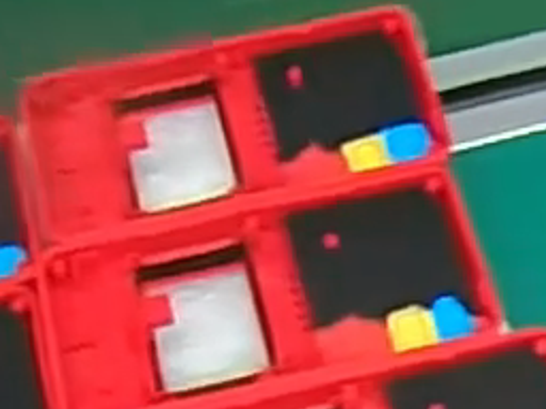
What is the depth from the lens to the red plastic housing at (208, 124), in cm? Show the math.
Edge pixels: (26, 163), (431, 69)
True size across the line of sight ≈ 12.6 cm
Size in pixels = √((431 - 26)² + (163 - 69)²) = 416 px
Focal length ≈ 1340 px
Distance = focal length · true size / size in pixels = 1340 · 12.6 / 416 = 40.6 cm
